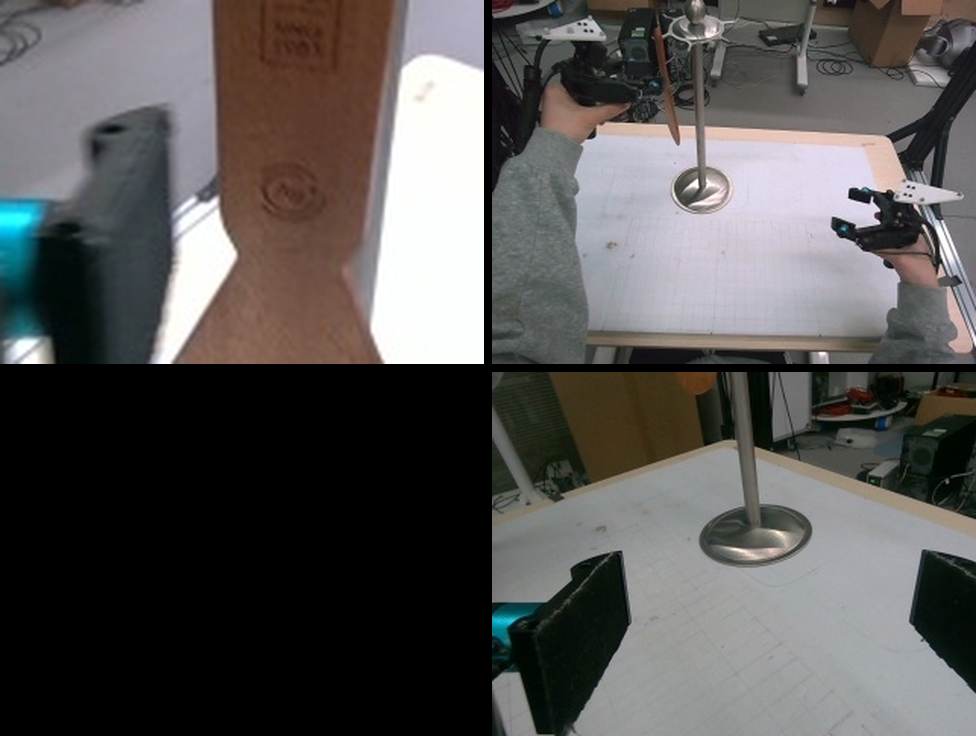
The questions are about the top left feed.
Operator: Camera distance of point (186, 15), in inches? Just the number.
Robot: 89.3
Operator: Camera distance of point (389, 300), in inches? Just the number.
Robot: 20.4
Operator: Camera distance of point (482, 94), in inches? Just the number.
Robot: 28.3
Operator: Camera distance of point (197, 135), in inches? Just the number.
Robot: 70.0
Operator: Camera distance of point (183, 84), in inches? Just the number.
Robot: 76.9
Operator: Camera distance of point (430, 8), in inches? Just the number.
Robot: 90.0
